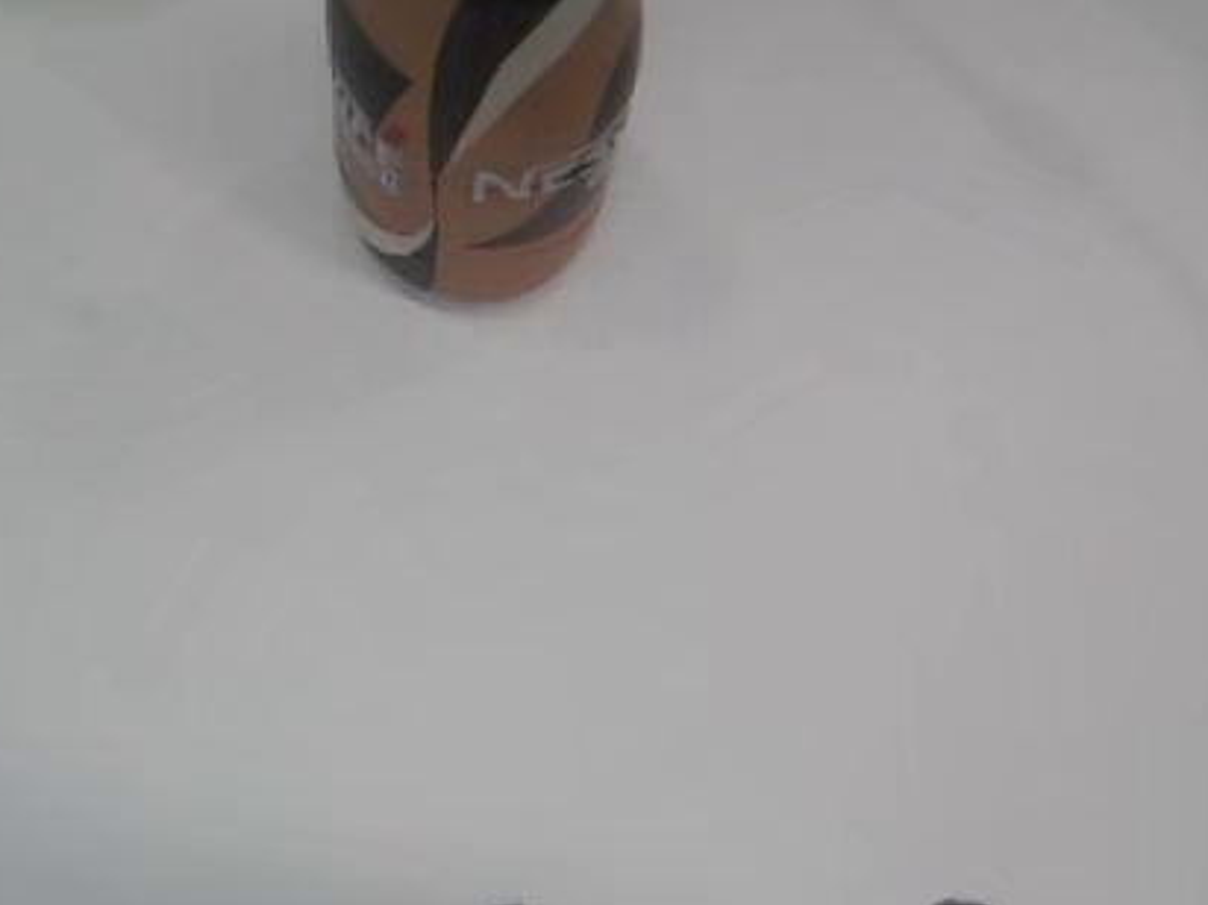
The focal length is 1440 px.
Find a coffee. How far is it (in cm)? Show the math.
Location: (483, 151)
Endpoints: (333, 139), (618, 139)
Apparent size = 618 - 333 = 285 px
True size ~ 5.6 cm
Distance from the camera = focal length * true size / apparent size = 1440 * 5.6 / 285 = 28.3 cm
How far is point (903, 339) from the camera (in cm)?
35.2
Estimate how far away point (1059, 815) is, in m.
0.339
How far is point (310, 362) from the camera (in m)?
0.319
